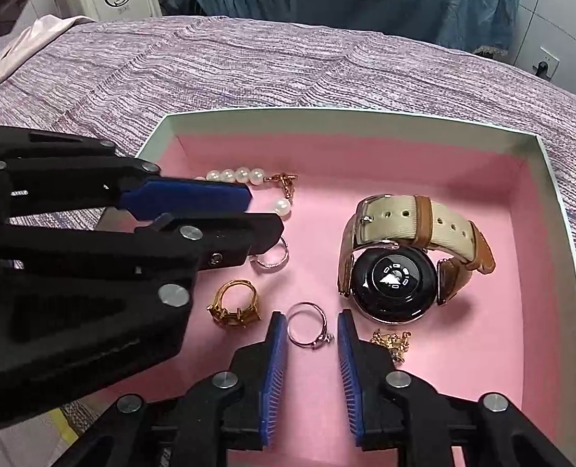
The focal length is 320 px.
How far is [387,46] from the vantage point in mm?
260

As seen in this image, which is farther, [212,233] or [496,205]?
[496,205]

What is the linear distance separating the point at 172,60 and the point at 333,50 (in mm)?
168

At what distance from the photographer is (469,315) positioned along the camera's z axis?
0.408 feet

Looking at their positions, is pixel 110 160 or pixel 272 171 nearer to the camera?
pixel 110 160

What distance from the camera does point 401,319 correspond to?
4.93 inches

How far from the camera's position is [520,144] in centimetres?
11.9

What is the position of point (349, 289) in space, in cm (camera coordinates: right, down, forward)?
(2.6, 2.4, 13.4)

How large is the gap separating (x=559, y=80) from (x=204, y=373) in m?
1.310

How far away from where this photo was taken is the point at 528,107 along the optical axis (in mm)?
186

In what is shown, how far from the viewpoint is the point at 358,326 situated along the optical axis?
0.436ft

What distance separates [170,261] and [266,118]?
0.327 feet

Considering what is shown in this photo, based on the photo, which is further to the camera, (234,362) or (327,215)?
(327,215)

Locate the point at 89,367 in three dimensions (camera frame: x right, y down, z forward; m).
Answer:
(-0.038, 0.025, 0.048)

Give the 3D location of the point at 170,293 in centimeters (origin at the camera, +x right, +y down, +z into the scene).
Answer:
(-2.6, 1.3, 6.7)

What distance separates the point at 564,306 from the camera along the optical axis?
3.22 inches

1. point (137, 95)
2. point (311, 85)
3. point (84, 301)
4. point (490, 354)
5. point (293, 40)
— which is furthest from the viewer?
point (293, 40)

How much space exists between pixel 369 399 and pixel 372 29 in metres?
0.771

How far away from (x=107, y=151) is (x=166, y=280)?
0.076 meters

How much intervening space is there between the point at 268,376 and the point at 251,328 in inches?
2.40

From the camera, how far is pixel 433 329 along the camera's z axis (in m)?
0.125

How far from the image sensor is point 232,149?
17.5cm

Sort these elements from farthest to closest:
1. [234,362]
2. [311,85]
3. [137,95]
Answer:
[137,95] > [311,85] > [234,362]
